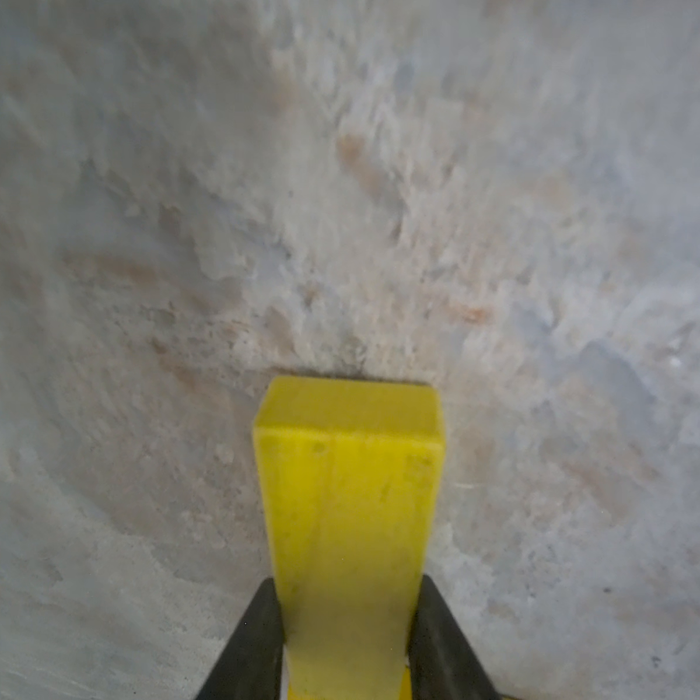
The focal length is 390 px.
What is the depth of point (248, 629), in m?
0.074
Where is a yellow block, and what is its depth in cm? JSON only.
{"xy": [347, 441], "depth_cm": 5.9}
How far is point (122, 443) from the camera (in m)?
0.089
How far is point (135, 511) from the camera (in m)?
0.103
